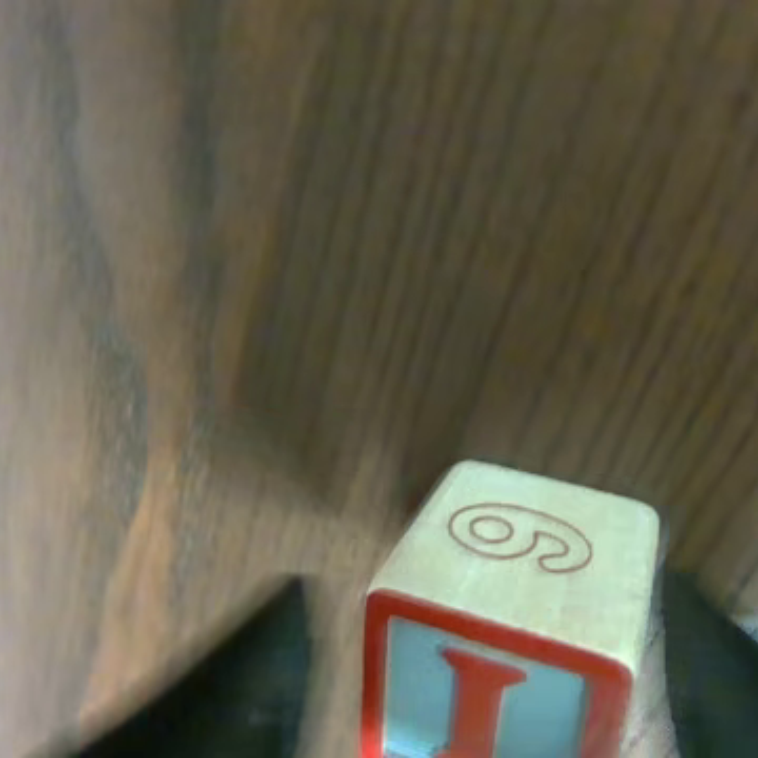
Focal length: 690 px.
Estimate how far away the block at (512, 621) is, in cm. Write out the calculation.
True span ≈ 2.8 cm
Endpoints: (366, 602), (642, 638)
Span in the image = √((642 - 366)² + (638 - 602)²) = 278 px
Distance from the camera = focal length · true span / span in the image = 690 · 2.8 / 278 = 6.9 cm
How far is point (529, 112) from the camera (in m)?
0.08
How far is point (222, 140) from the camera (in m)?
0.09
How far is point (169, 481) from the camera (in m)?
0.12
